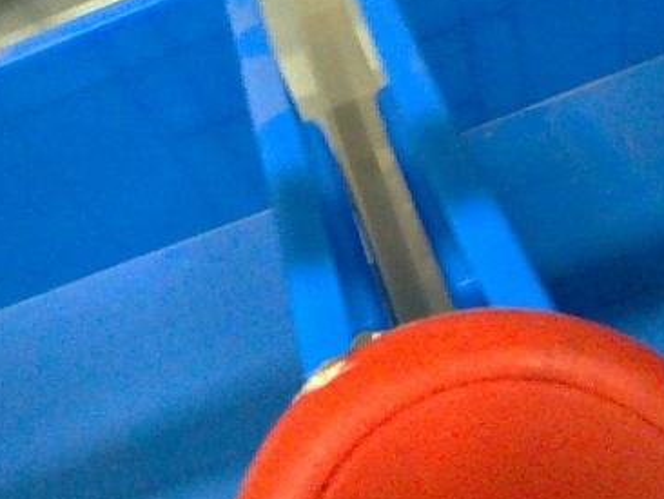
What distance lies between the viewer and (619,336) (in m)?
0.073

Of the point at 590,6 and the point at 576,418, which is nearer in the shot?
the point at 576,418

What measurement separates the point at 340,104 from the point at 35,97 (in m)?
0.186

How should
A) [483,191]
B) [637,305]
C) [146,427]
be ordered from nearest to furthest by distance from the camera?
[483,191] < [637,305] < [146,427]

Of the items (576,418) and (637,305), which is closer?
(576,418)

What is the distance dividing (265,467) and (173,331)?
0.363 m

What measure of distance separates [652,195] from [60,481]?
0.350 meters

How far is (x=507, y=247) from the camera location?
203 millimetres

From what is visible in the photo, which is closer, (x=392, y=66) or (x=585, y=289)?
(x=392, y=66)

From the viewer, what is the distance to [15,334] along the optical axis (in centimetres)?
45.9

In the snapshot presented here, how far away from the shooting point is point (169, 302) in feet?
1.434

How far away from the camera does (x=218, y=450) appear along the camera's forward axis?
1.238ft

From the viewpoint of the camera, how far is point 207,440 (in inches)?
15.07

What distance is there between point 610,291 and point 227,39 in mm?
227

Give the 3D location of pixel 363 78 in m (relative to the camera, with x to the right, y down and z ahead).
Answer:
(0.021, -0.113, 0.483)

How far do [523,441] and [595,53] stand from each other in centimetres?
40.0

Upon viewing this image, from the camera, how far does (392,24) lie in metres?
0.280

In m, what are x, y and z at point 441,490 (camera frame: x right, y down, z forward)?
(0.010, 0.023, 0.068)

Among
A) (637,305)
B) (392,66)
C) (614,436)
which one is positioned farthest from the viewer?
(637,305)

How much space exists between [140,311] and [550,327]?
1.286 ft

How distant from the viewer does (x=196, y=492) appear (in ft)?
1.208

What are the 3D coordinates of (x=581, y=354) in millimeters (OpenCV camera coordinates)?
(25, 11, 71)

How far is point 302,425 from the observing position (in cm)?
7.4
